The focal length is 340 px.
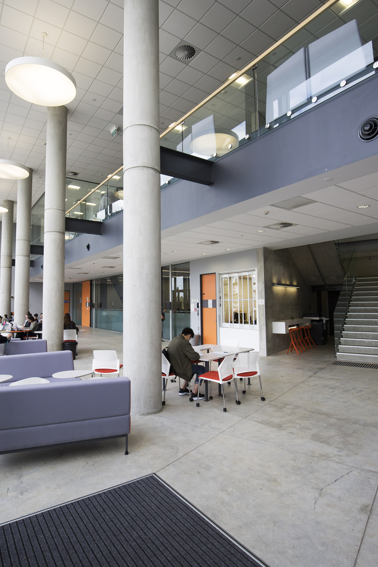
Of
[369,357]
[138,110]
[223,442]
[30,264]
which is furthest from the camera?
[30,264]

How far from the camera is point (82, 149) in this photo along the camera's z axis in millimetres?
11550

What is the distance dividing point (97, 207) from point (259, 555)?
11.7m

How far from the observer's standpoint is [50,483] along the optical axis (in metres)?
3.23

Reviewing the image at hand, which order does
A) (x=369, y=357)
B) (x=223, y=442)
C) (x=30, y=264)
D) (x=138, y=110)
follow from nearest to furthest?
(x=223, y=442) < (x=138, y=110) < (x=369, y=357) < (x=30, y=264)

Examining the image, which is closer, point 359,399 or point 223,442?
point 223,442

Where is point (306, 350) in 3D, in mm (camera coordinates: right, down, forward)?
(4101, 2323, 12229)

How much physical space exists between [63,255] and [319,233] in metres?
6.99

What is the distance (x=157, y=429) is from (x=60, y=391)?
1.62m

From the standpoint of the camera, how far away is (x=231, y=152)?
6428 mm

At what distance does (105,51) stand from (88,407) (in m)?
7.04

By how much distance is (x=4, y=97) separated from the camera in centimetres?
858

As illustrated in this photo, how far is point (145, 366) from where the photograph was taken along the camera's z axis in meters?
5.02

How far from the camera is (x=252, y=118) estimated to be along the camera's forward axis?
6037mm

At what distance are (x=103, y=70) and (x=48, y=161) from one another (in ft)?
9.61

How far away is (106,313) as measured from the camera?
2230 centimetres

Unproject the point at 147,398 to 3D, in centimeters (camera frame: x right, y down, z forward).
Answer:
(-62, 170, 514)

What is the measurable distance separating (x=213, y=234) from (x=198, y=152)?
2.59 m

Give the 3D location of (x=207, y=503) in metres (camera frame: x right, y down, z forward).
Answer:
(0.15, 1.83, 2.93)

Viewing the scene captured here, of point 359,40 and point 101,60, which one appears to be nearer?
point 359,40

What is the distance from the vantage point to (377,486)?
329 centimetres

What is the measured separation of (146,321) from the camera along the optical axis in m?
5.01

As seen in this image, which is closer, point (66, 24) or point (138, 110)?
point (138, 110)
